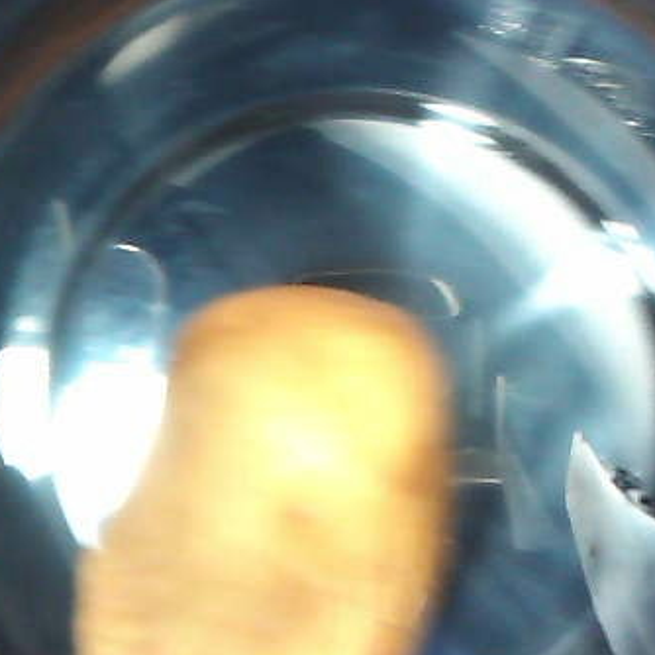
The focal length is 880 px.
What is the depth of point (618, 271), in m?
0.195
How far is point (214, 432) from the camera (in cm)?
12.6
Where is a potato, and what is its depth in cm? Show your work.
Location: (261, 579)
Edge pixels: (138, 485), (427, 613)
Size in the image = √((427 - 138)² + (613 - 485)²) = 316 px
Actual size ≈ 4.6 cm
Distance from the camera = focal length × actual size / size in the image = 880 × 4.6 / 316 = 12.8 cm
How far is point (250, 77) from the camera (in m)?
0.189
